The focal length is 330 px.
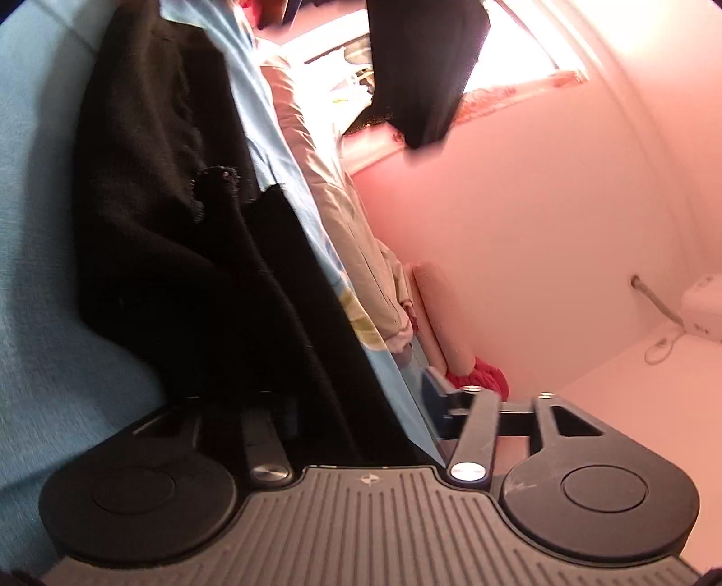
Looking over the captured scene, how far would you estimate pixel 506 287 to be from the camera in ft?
4.68

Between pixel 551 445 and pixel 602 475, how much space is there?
1.5 centimetres

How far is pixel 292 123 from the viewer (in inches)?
32.82

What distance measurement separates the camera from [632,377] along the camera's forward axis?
1.18 metres

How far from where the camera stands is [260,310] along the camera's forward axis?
0.341 feet

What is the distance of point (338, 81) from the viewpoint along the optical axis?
7.112 feet

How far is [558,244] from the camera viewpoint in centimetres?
139.4

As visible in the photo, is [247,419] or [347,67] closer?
[247,419]

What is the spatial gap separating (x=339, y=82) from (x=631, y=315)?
245.8cm

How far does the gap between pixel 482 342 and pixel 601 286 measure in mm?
687

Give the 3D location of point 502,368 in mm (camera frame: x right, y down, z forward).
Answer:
(614, 352, 1436)

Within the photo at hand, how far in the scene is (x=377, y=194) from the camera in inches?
58.48

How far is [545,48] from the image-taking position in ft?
4.44

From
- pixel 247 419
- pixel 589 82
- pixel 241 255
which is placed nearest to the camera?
pixel 247 419

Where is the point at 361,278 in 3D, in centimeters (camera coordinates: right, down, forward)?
(-1.7, -3.2, 84.1)

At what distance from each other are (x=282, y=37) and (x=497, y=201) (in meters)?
1.53

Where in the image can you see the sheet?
[36,226]

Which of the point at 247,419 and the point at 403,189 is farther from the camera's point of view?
the point at 403,189

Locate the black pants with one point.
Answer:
[190, 253]

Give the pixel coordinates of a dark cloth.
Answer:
[420, 68]
